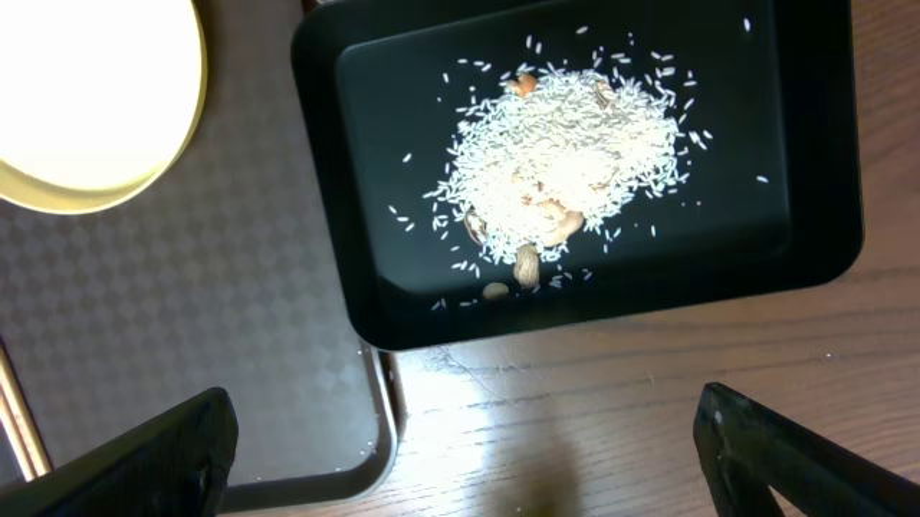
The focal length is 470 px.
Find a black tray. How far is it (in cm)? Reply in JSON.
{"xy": [768, 236], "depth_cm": 27.3}
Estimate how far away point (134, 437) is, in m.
0.073
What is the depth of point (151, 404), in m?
0.324
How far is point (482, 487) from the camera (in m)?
0.317
